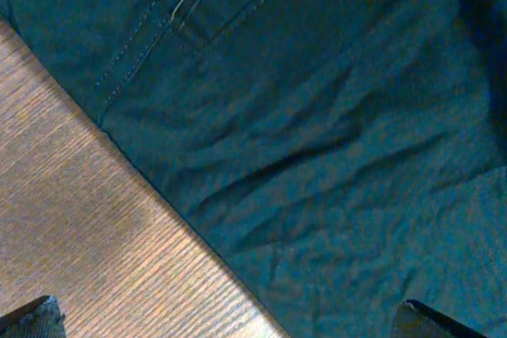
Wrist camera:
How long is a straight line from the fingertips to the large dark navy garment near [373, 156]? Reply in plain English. The large dark navy garment near [373, 156] sits 15.1 cm from the gripper's fingertips.
